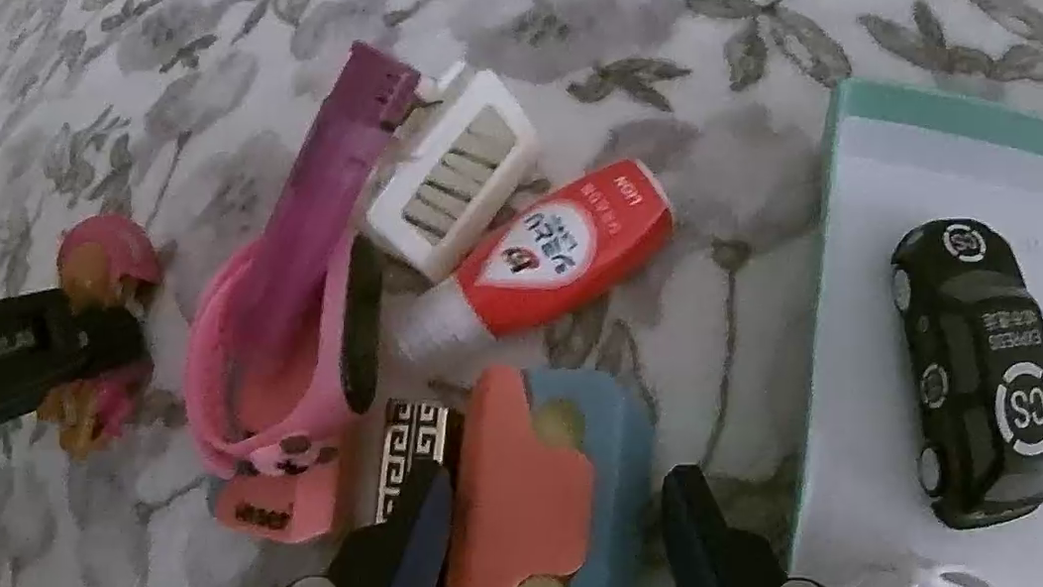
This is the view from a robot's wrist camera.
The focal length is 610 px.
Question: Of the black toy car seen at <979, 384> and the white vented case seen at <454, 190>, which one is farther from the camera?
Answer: The white vented case is more distant.

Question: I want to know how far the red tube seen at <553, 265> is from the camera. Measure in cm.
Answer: That's 14 cm.

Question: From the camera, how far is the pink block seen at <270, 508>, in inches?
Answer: The pink block seen at <270, 508> sits about 5 in away.

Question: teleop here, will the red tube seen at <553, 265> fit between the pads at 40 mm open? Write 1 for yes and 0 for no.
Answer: 1

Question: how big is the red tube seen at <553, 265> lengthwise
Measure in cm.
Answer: About 7 cm.

